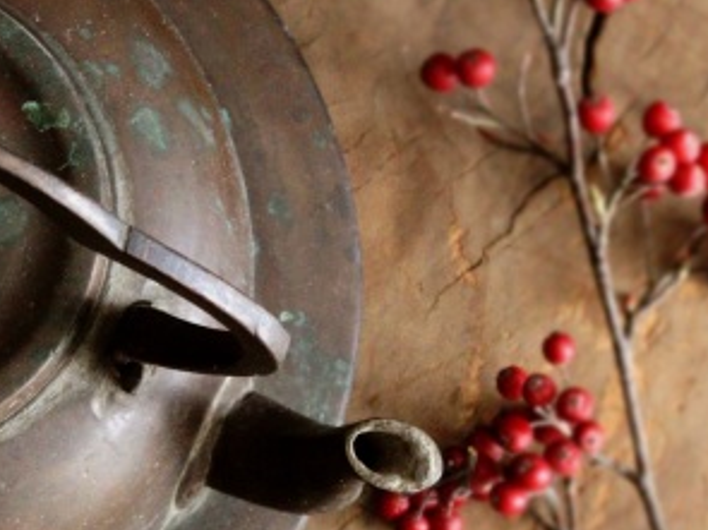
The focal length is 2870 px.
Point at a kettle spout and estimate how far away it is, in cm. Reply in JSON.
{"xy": [315, 459], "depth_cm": 55.5}
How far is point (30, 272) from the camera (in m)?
0.551
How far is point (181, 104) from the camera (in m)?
0.590
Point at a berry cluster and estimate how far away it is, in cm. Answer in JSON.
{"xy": [505, 454], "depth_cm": 63.5}
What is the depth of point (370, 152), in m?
0.656
